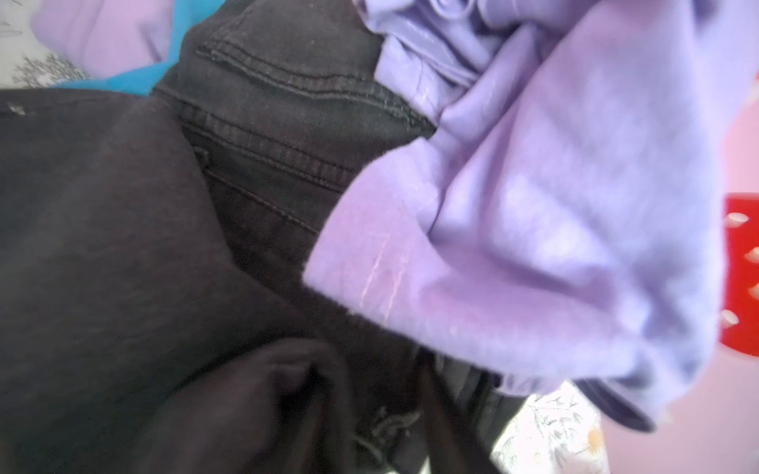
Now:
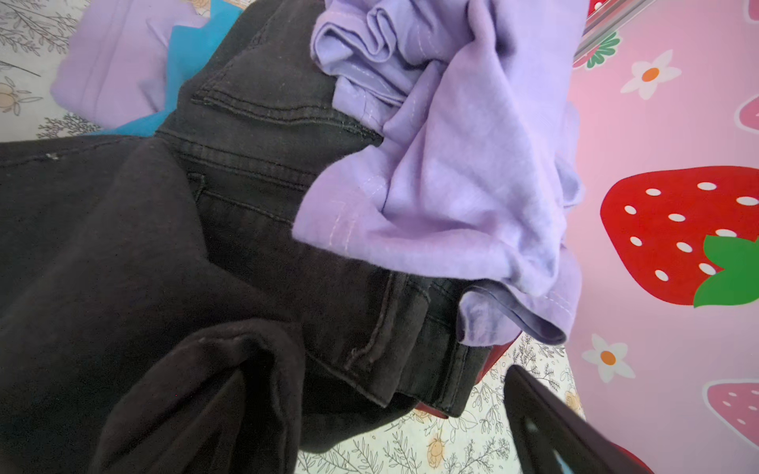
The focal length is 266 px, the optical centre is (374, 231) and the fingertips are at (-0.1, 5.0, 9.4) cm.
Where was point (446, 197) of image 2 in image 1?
[532, 235]
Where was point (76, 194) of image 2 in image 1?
[48, 160]
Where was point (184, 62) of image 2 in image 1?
[193, 3]
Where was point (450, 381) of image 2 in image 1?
[475, 428]
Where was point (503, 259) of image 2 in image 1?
[630, 360]
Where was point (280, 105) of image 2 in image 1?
[306, 70]
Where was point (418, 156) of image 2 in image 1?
[491, 164]
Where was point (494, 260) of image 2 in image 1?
[616, 361]
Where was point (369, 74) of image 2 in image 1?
[428, 37]
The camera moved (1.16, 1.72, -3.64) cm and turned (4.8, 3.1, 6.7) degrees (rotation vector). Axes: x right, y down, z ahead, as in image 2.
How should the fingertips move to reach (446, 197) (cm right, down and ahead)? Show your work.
Same point in image 1: (532, 235)
Lens distortion: small
With the camera's turn undone = (532, 235) rotated by (-4.8, -3.1, -6.7) degrees = (514, 240)
Parallax in x = 514 - 446 = 68 px
Pixels from centre = 514 - 374 = 140 px
Depth = (focal length · move right - pixels from centre · move ahead) / parallax = (266 · 1.16 - 140 · (-3.64)) / 68 = (308.56 - (-509.6)) / 68 = 818.16 / 68 = 12.0 cm
Right of the camera = (x - centre x) · depth / focal length = (446 - 374) · 12.0 / 266 = 3.2 cm
Down from the camera = (y - centre y) · depth / focal length = (197 - 231) · 12.0 / 266 = -1.5 cm
From the fingertips = (right, down, depth) - fingertips = (3.2, -1.5, 12.0) - (-0.1, 5.0, 9.4) = (3.3, -6.5, 2.6) cm
If I closed now, would that point be between the fingertips? no
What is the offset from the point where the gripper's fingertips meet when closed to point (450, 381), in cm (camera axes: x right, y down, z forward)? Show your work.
Same point in image 1: (475, 428)
Lens distortion: small
With the camera's turn undone = (475, 428) rotated by (-4.8, -3.1, -6.7) degrees = (489, 447)
Parallax in y = 447 - 381 = 66 px
Pixels from centre = 447 - 231 = 216 px
Depth = (focal length · move down - pixels from centre · move ahead) / parallax = (266 · 1.72 - 216 · (-3.64)) / 66 = (457.52 - (-786.24)) / 66 = 1243.76 / 66 = 18.8 cm
Right of the camera ≈ 5.4 cm
Down from the camera ≈ 10.0 cm
From the fingertips = (right, down, depth) - fingertips = (5.4, 10.0, 18.8) - (-0.1, 5.0, 9.4) = (5.5, 5.0, 9.4) cm
If I closed now, would that point be between the fingertips? no
